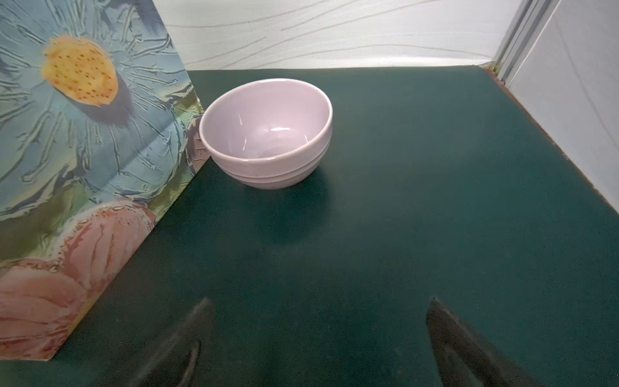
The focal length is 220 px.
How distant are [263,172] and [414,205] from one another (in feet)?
0.470

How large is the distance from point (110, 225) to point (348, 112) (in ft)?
0.909

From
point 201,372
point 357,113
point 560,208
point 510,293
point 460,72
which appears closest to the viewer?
point 201,372

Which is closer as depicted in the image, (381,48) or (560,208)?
(560,208)

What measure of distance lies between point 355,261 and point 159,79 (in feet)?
0.726

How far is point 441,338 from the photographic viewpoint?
85mm

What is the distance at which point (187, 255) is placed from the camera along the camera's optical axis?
184mm

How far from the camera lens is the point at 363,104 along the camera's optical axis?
1.035ft

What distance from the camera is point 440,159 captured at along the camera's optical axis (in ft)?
0.800

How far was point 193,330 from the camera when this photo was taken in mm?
80

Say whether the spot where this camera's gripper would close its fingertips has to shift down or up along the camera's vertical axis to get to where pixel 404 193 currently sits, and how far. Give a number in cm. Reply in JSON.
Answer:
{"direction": "up", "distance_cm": 4.6}

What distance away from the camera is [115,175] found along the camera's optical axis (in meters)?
0.168

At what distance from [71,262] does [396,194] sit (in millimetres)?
261

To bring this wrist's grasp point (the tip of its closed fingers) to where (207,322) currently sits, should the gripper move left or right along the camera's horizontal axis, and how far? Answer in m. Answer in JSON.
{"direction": "left", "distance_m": 0.047}

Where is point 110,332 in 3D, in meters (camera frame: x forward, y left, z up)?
(0.151, 0.144, -0.094)

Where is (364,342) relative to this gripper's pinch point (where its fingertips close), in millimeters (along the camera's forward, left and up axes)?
(48, -31, -44)

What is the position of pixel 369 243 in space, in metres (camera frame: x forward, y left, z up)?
(0.187, -0.045, -0.044)

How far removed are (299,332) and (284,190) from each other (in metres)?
0.119

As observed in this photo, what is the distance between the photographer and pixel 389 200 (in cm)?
21.3

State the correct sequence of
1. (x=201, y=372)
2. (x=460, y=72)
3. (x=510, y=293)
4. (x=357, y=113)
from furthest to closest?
(x=460, y=72), (x=357, y=113), (x=510, y=293), (x=201, y=372)

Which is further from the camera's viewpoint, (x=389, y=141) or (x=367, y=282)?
(x=389, y=141)

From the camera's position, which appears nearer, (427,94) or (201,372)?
(201,372)

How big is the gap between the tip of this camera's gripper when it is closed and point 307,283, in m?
0.075

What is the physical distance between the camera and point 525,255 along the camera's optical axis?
0.176 m

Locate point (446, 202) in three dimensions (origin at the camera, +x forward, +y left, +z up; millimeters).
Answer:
(210, -124, -12)

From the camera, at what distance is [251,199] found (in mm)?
218

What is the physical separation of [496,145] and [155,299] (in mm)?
368
